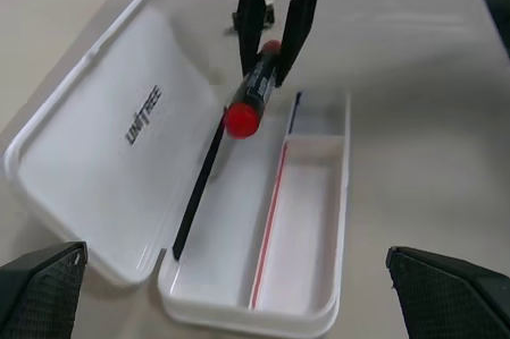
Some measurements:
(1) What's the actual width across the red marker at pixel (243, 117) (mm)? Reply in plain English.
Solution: Width-wise, the red marker at pixel (243, 117) comes in at 18 mm.
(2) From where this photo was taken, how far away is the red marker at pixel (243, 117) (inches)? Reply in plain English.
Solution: From where the picture was taken, the red marker at pixel (243, 117) is about 9.9 in away.
